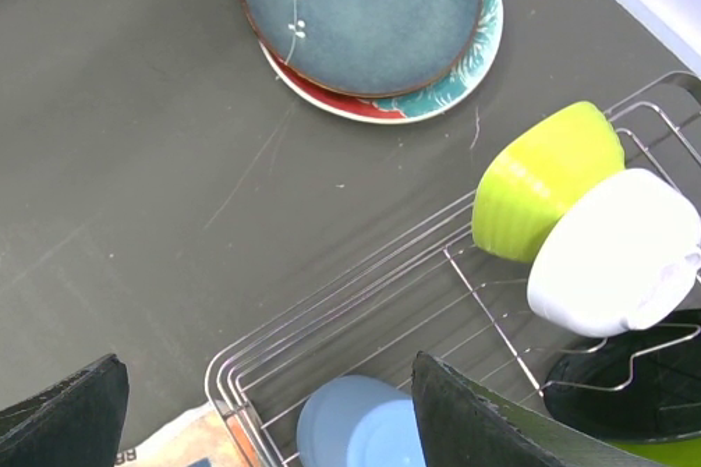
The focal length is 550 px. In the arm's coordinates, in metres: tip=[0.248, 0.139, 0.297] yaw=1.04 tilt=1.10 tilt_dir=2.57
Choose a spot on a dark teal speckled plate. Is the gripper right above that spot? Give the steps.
Dark teal speckled plate: pixel (364, 24)
Where the gripper would land: (246, 399)
Error right in the image ≈ 0.097 m
Error up in the image ≈ 0.319 m
Image right, in the arm's axes = (cos(yaw), sin(yaw)) = (cos(1.04), sin(1.04)) = (0.506, 0.862)
Image up, in the arm's axes = (-sin(yaw), cos(yaw)) = (-0.862, 0.506)
Move = error right × image right + error up × image up = 0.097 × (0.506, 0.862) + 0.319 × (-0.862, 0.506) = (-0.226, 0.245) m
Target = tip + move = (0.248, 0.139) + (-0.226, 0.245) = (0.022, 0.384) m
Length of the move = √((-0.226)² + 0.245²) = 0.333 m
Lined up (within 0.02 m)? 0.333 ≥ 0.02, so no
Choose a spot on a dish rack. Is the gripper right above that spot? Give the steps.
Dish rack: pixel (429, 292)
Where the gripper would land: (246, 399)
Error right in the image ≈ 0.150 m
Error up in the image ≈ 0.087 m
Image right, in the arm's axes = (cos(yaw), sin(yaw)) = (cos(1.04), sin(1.04)) = (0.506, 0.862)
Image up, in the arm's axes = (-sin(yaw), cos(yaw)) = (-0.862, 0.506)
Move = error right × image right + error up × image up = 0.150 × (0.506, 0.862) + 0.087 × (-0.862, 0.506) = (0.001, 0.173) m
Target = tip + move = (0.248, 0.139) + (0.001, 0.173) = (0.249, 0.312) m
Length of the move = √(0.001² + 0.173²) = 0.173 m
Lined up (within 0.02 m)? 0.173 ≥ 0.02, so no
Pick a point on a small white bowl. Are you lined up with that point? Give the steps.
Small white bowl: pixel (619, 264)
Where the gripper would land: (246, 399)
Error right in the image ≈ 0.208 m
Error up in the image ≈ 0.071 m
Image right, in the arm's axes = (cos(yaw), sin(yaw)) = (cos(1.04), sin(1.04)) = (0.506, 0.862)
Image up, in the arm's axes = (-sin(yaw), cos(yaw)) = (-0.862, 0.506)
Move = error right × image right + error up × image up = 0.208 × (0.506, 0.862) + 0.071 × (-0.862, 0.506) = (0.044, 0.215) m
Target = tip + move = (0.248, 0.139) + (0.044, 0.215) = (0.292, 0.354) m
Length of the move = √(0.044² + 0.215²) = 0.219 m
Lined up (within 0.02 m)? 0.219 ≥ 0.02, so no
